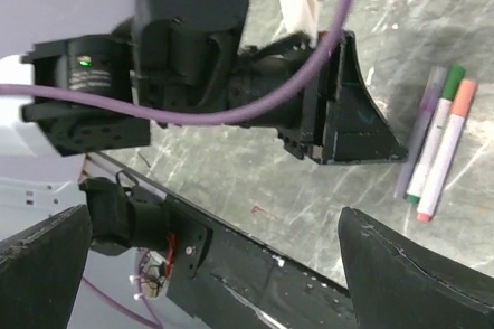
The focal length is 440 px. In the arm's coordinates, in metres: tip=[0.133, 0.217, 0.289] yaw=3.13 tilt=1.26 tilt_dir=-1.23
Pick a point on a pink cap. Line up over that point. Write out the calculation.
Pink cap: at (468, 86)
Going straight down, the gripper lands at: (488, 248)
Gap right in the picture ≈ 0.002 m
Gap up in the picture ≈ 0.132 m
Picture right, in the arm's axes = (cos(yaw), sin(yaw)) = (cos(3.13), sin(3.13)) = (-1.000, 0.012)
Picture up, in the arm's axes = (-sin(yaw), cos(yaw)) = (-0.012, -1.000)
Move = gap right · picture right + gap up · picture up = 0.002 · (-1.000, 0.012) + 0.132 · (-0.012, -1.000) = (-0.004, -0.132) m
Target = tip + move = (0.133, 0.217) + (-0.004, -0.132) = (0.129, 0.085) m
Distance to move = √((-0.004)² + (-0.132)²) = 0.132 m
Lined up before the move (within 0.02 m)? 0.132 ≥ 0.02, so no
